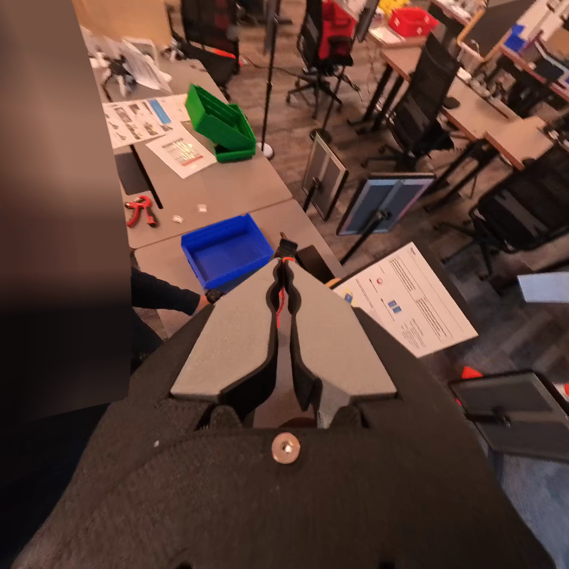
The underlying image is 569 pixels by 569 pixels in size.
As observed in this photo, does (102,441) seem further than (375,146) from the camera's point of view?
No

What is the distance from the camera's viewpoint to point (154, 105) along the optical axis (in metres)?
1.282

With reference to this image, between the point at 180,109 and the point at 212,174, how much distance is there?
0.498 meters

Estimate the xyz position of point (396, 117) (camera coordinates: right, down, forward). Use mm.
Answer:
(1040, -1555, 2219)

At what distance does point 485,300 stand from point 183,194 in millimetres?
2531

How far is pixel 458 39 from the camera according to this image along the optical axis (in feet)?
6.969

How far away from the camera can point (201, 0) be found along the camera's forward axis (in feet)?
6.503

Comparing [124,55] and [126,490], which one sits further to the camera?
[124,55]

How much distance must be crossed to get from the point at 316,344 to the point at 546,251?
371.7 cm

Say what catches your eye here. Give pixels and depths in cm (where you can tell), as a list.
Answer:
- red string (283, 299)
- worktop (215, 188): 112.9 cm
- blue bin (226, 249): 100.3 cm
- green bin (223, 123)

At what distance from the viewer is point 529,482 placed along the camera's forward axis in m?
1.563

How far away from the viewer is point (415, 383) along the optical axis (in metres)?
0.068

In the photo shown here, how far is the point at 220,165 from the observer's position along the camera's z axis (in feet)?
3.917

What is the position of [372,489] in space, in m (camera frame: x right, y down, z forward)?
(0.016, 0.038, 0.044)

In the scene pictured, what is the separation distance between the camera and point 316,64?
2385 mm

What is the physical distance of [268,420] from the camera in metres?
0.782

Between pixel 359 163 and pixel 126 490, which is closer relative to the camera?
pixel 126 490

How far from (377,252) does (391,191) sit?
55.63 inches
